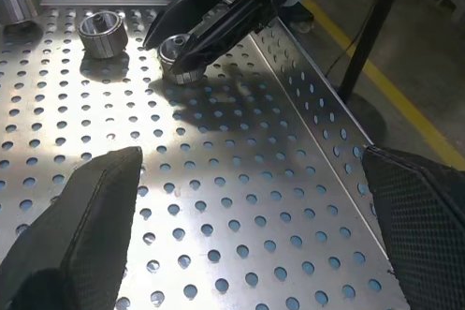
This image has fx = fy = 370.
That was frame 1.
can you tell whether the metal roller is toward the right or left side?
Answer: left
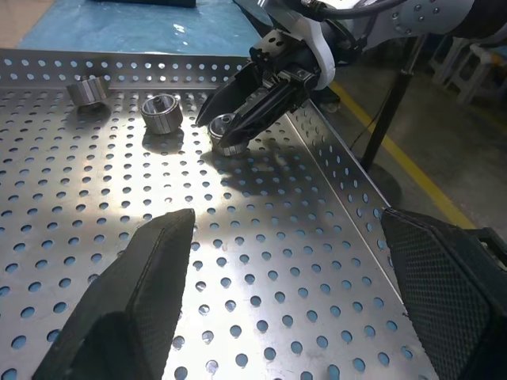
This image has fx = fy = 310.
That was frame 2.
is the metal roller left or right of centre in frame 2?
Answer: left
